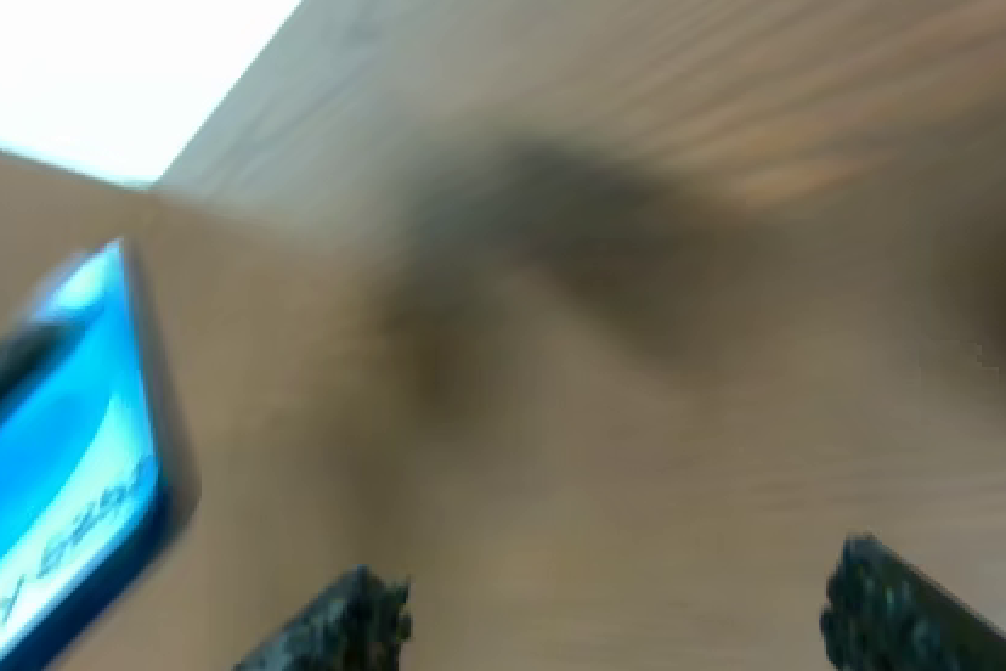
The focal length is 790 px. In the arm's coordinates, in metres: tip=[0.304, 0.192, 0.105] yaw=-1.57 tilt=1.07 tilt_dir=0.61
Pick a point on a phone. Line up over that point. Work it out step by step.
Phone: at (52, 509)
Going straight down, the gripper lands at: (971, 636)
Gap right in the picture: about -0.085 m
Gap up in the picture: about 0.018 m
Picture right, in the arm's axes = (cos(yaw), sin(yaw)) = (cos(-1.57), sin(-1.57)) = (0.001, -1.000)
Picture up, in the arm's axes = (-sin(yaw), cos(yaw)) = (1.000, 0.001)
Move = gap right * picture right + gap up * picture up = -0.085 * (0.001, -1.000) + 0.018 * (1.000, 0.001) = (0.018, 0.085) m
Target = tip + move = (0.304, 0.192) + (0.018, 0.085) = (0.322, 0.277) m
Length of the move = sqrt(0.018^2 + 0.085^2) = 0.087 m
Already lined up (within 0.02 m)? 0.087 >= 0.02, so no
